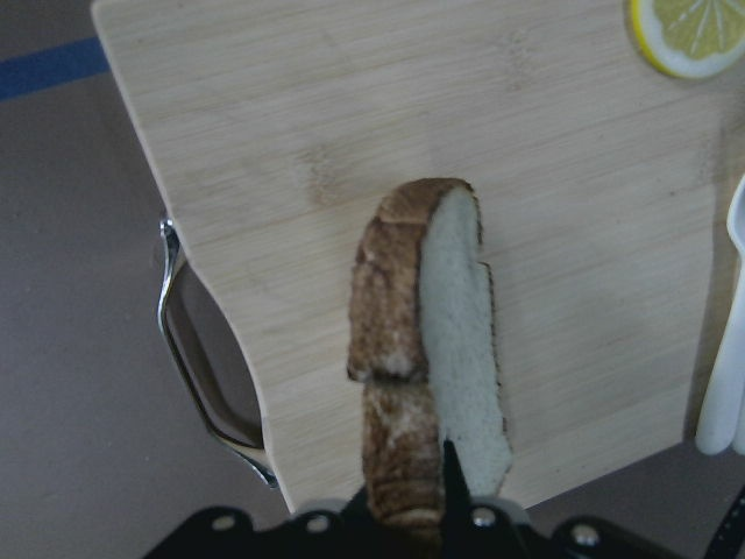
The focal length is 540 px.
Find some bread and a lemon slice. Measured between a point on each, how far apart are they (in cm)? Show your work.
Bread: pixel (420, 305), depth ≈ 11.1 cm
Lemon slice: pixel (689, 37), depth ≈ 19.0 cm
Offset across the image ≈ 13.6 cm
Depth offset = 19.0 - 11.1 = 7.9 cm
Distance = √(offset across the image² + depth offset²) = √(13.6² + 7.9²) = 15.7 cm
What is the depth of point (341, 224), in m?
0.179
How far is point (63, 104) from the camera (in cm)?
16.0
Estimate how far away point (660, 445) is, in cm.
26.3
